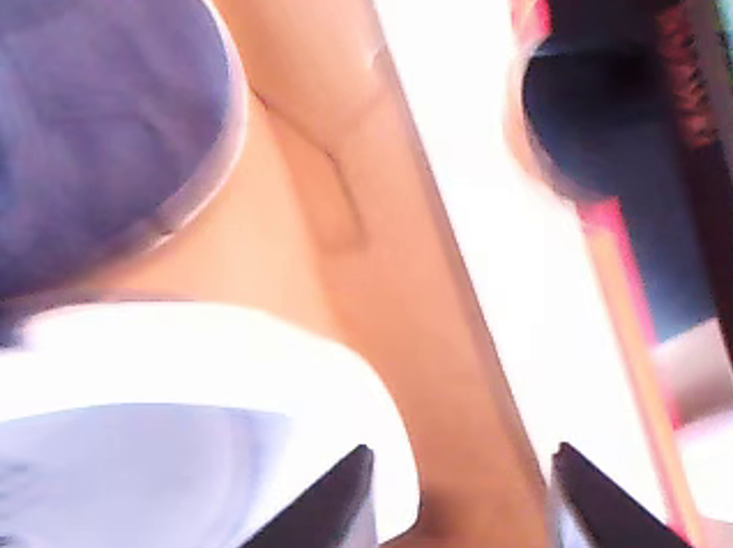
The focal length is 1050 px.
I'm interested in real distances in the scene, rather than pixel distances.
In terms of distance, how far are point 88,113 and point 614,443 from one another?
0.405ft

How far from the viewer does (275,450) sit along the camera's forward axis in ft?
0.66

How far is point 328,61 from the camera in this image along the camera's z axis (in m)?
0.25

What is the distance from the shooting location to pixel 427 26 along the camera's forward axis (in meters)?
0.22

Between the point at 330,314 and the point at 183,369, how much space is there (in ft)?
0.34

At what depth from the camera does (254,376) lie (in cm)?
19.3

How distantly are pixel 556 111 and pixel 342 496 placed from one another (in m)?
0.12

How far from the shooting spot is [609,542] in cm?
10.1

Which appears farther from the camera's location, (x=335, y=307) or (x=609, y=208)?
(x=335, y=307)

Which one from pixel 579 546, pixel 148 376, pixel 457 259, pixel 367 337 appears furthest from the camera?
pixel 367 337

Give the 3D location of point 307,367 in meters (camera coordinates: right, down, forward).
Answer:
(-0.011, 0.017, 0.195)

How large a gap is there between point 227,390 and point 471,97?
77mm

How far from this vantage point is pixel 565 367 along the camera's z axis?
0.22 meters

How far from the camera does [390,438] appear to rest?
0.20 m

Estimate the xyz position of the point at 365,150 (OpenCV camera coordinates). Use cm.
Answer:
(0.0, -3.0, 25.3)

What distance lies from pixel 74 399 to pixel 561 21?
11.7 centimetres

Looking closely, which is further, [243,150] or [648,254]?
[243,150]

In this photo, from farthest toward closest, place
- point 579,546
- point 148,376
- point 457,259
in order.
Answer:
point 457,259, point 148,376, point 579,546

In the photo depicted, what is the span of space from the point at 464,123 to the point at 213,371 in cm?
7.4

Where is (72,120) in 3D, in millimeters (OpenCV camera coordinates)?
(-56, -29, 205)

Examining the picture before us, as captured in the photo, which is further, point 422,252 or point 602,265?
point 422,252

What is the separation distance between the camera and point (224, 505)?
0.21 m

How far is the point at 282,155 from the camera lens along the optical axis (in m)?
0.29
